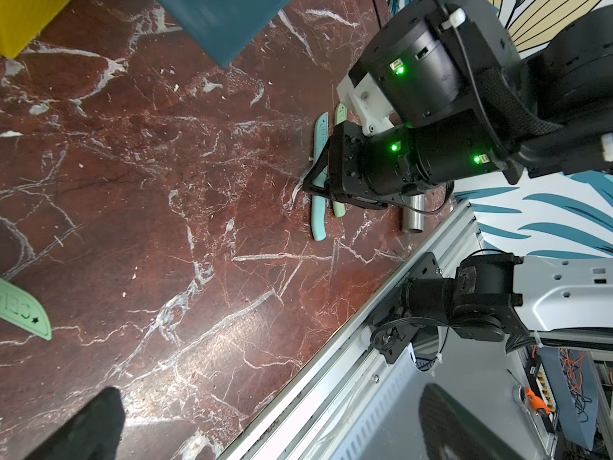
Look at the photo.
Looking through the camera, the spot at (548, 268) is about 35 centimetres away.
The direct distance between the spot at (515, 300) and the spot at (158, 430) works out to 37 centimetres.
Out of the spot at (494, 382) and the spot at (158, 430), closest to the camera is the spot at (158, 430).
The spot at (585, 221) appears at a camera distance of 59 centimetres.
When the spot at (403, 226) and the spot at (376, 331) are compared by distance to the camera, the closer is the spot at (376, 331).
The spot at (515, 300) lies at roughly 35 centimetres from the camera.
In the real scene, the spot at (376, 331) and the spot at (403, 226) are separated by 17 centimetres, point to point.
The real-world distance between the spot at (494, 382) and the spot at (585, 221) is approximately 32 centimetres.
